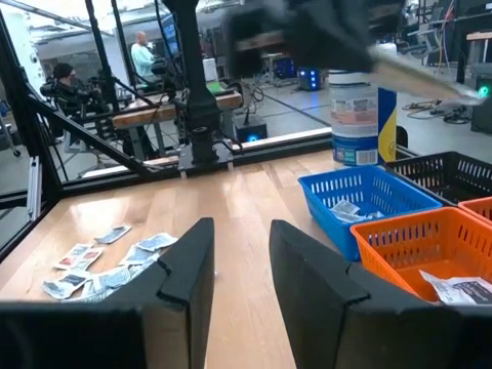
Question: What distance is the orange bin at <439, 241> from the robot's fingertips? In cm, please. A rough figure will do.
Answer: 35 cm.

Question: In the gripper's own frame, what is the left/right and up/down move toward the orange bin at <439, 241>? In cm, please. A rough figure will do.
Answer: 24 cm right, 13 cm down.

